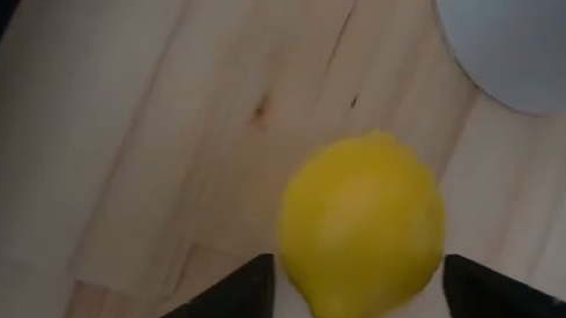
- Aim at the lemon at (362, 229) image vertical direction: Up
